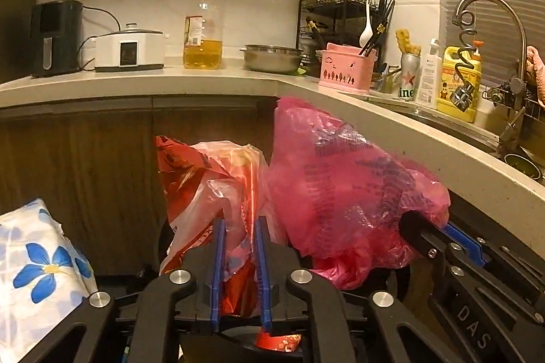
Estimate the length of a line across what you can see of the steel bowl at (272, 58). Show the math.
Actual size ≈ 24.3 cm
Edges: (243, 56), (300, 62)
Size in the image = sqrt((300 - 243)^2 + (62 - 56)^2) = 57 px
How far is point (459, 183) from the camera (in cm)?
22.5
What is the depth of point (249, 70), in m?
1.127
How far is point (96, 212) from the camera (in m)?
0.732
